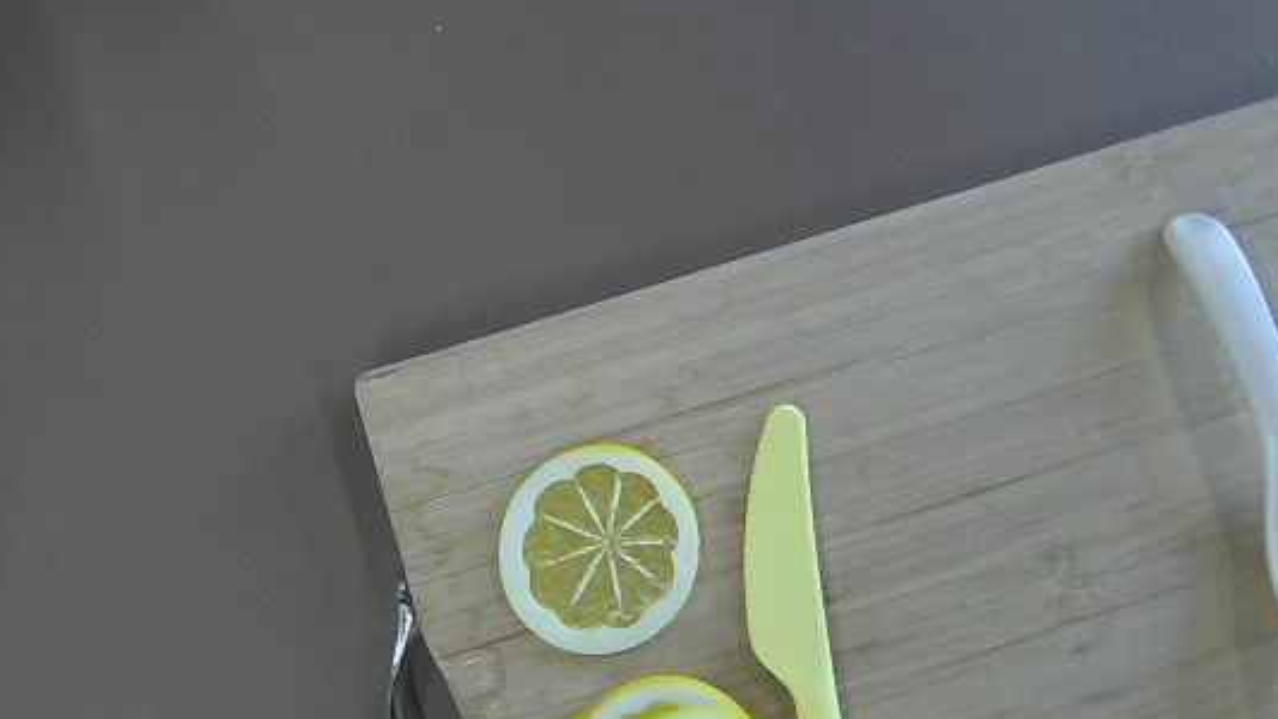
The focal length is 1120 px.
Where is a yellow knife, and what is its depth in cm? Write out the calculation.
Position in the image: (785, 609)
Endpoints: (750, 622), (823, 611)
Size in pixels = √((823 - 750)² + (622 - 611)²) = 74 px
Physical size ≈ 2.1 cm
Depth = focal length × physical size / size in pixels = 1120 × 2.1 / 74 = 31.8 cm
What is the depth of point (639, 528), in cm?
32.2
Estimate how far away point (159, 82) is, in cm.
34.3
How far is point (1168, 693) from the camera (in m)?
0.331
